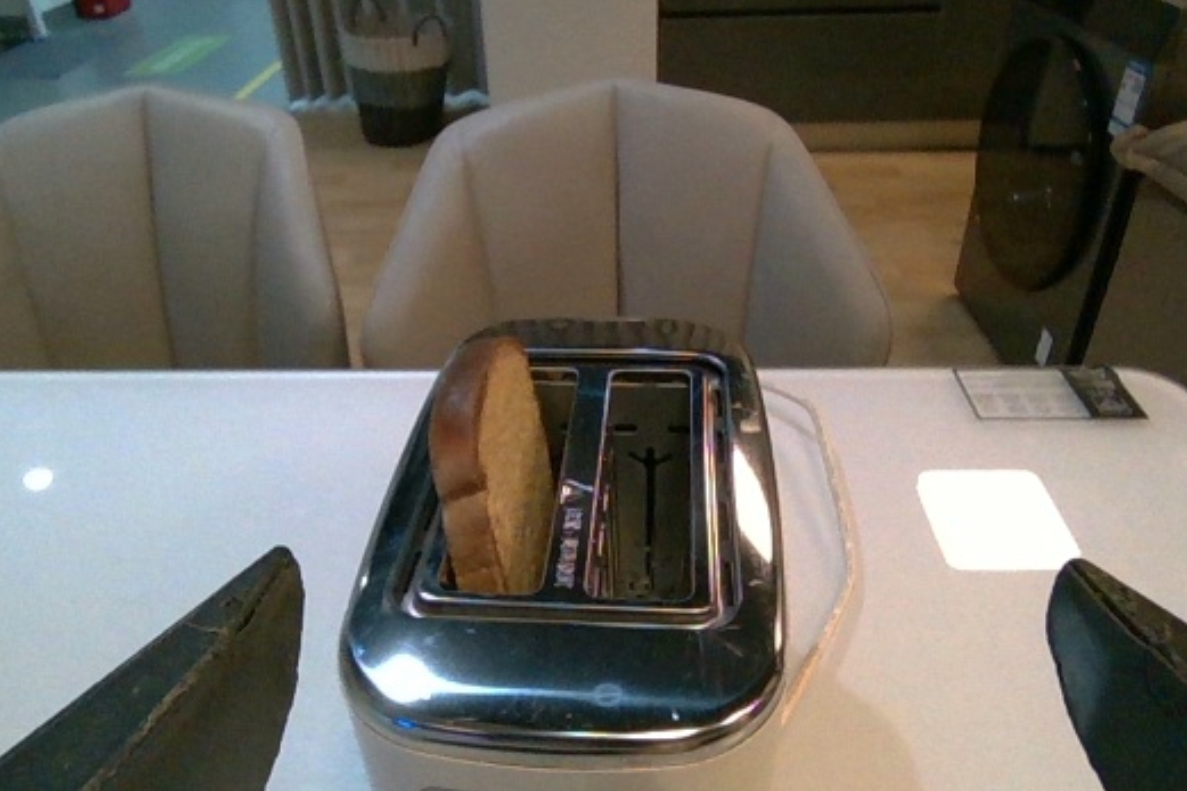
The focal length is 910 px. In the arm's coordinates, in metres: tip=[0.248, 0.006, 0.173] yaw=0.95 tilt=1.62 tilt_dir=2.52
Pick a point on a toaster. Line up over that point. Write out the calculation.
Toaster: at (579, 716)
Spot straight below the gripper: below the picture
Offset right in the picture ≈ -0.018 m
Offset up in the picture ≈ 0.115 m
Picture right, in the arm's axes = (cos(yaw), sin(yaw)) = (cos(0.95), sin(0.95)) = (0.582, 0.813)
Picture up, in the arm's axes = (-sin(yaw), cos(yaw)) = (-0.813, 0.582)
Move = offset right × picture right + offset up × picture up = -0.018 × (0.582, 0.813) + 0.115 × (-0.813, 0.582) = (-0.104, 0.052) m
New position = tip + move = (0.248, 0.006) + (-0.104, 0.052) = (0.144, 0.058) m
Distance to move = √((-0.104)² + 0.052²) = 0.116 m
Already lined up (within 0.02 m)? 0.116 ≥ 0.02, so no
